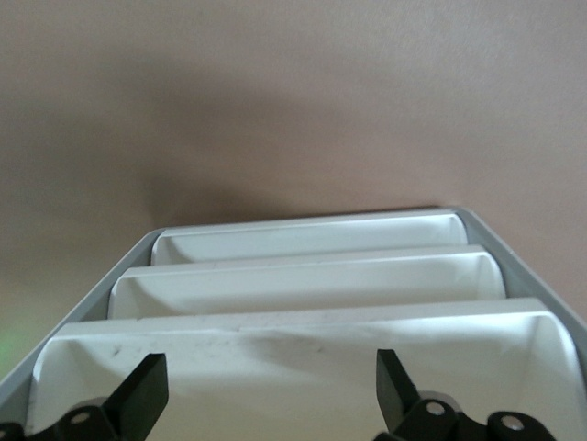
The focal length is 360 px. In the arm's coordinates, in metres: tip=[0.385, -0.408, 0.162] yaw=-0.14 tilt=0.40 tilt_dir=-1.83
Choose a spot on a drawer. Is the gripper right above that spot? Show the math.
Drawer: pixel (304, 354)
Going straight down, the gripper lands at: (276, 341)
Gap right in the picture ≈ 0.013 m
Gap up in the picture ≈ -0.006 m
Picture right, in the arm's axes = (cos(yaw), sin(yaw)) = (cos(-0.14), sin(-0.14)) = (0.990, -0.140)
Picture up, in the arm's axes = (-sin(yaw), cos(yaw)) = (0.140, 0.990)
Move = gap right * picture right + gap up * picture up = 0.013 * (0.990, -0.140) + (-0.006) * (0.140, 0.990) = (0.012, -0.008) m
New position = tip + move = (0.385, -0.408) + (0.012, -0.008) = (0.397, -0.416) m
Distance to move = sqrt(0.012^2 + (-0.008)^2) = 0.014 m
Lined up (within 0.02 m)? 0.014 < 0.02, so yes
